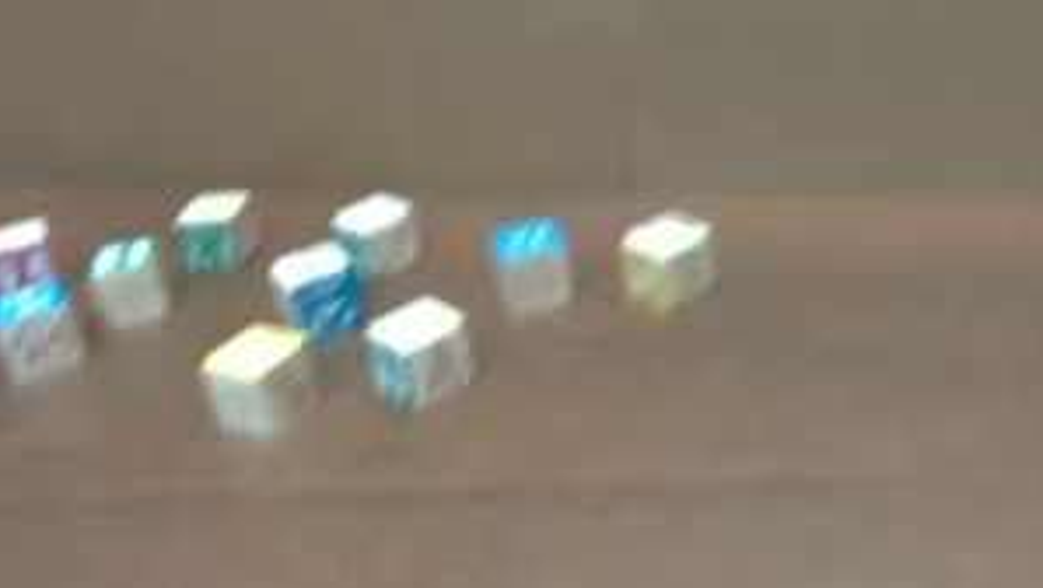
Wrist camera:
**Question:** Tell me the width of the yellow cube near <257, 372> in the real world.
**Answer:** 1.7 inches

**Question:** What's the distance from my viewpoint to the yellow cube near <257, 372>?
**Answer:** 17.5 inches

